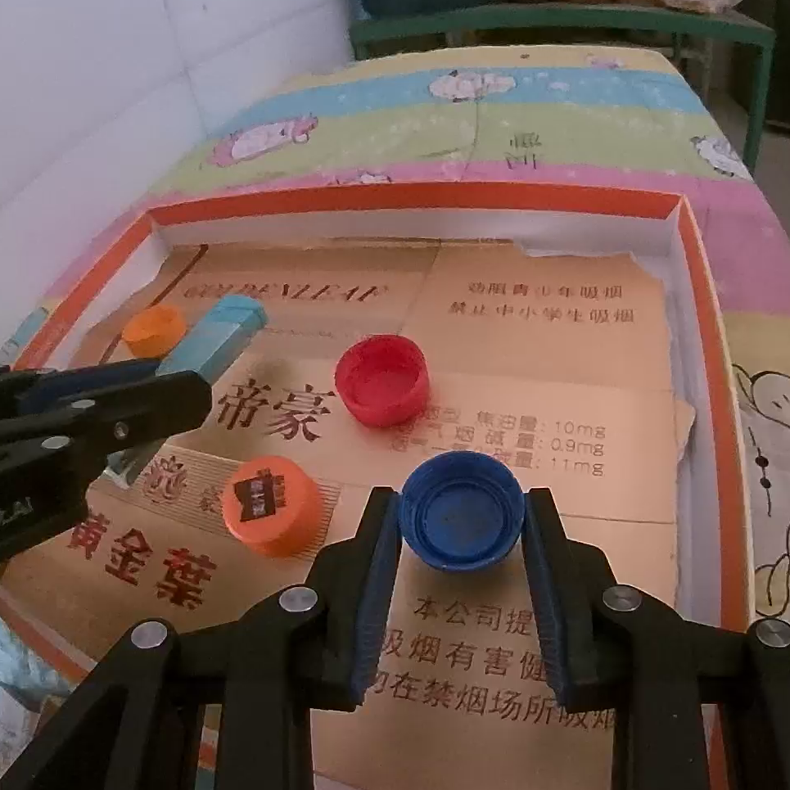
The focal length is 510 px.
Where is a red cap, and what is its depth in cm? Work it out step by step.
Location: (381, 377)
Edges: (338, 393), (426, 368)
Apparent size = sqrt((426 - 338)^2 + (393 - 368)^2) = 91 px
Real size: about 3.0 cm
Distance from the camera = focal length * real size / apparent size = 510 * 3.0 / 91 = 16.8 cm
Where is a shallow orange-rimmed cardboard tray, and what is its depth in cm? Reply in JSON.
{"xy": [449, 762], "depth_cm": 9.7}
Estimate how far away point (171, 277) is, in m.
0.25
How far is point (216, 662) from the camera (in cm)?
6.2
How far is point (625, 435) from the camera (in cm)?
15.3
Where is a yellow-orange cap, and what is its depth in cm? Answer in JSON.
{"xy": [271, 503], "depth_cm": 13.6}
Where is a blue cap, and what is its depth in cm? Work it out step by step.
Location: (462, 503)
Edges: (462, 451), (462, 571)
Apparent size = 571 - 451 = 120 px
Real size: about 3.0 cm
Distance from the camera = focal length * real size / apparent size = 510 * 3.0 / 120 = 12.8 cm
